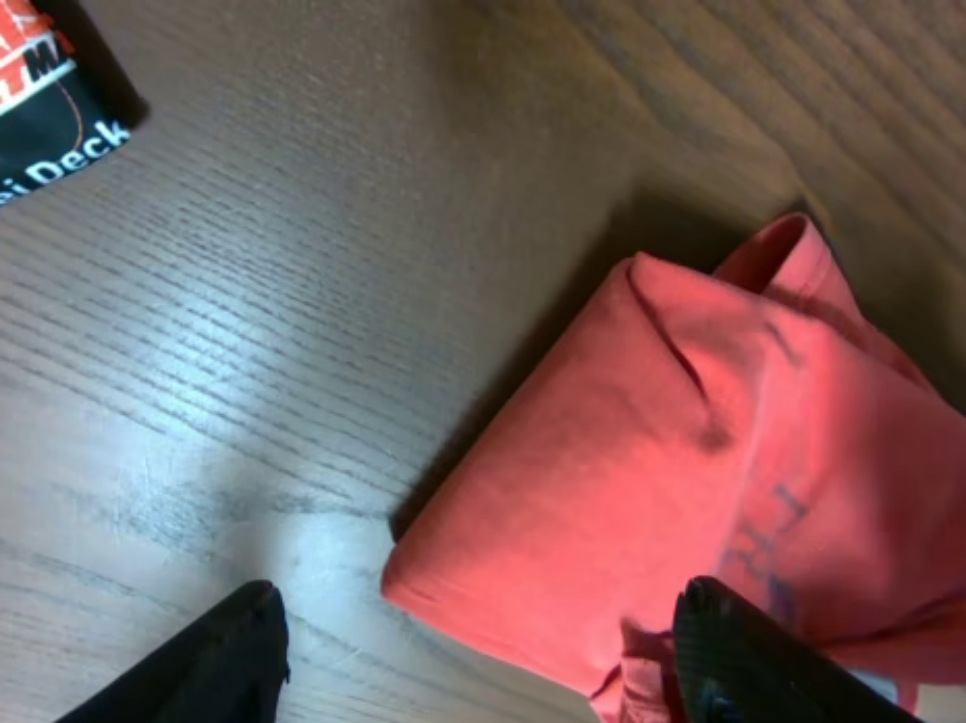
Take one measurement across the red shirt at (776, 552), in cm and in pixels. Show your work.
Actual size ≈ 19.8 cm
Endpoints: (540, 363), (942, 685)
Apparent size = sqrt((942 - 540)^2 + (685 - 363)^2) = 515 px
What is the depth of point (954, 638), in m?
0.255
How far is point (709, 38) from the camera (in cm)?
22.9
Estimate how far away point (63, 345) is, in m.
0.233
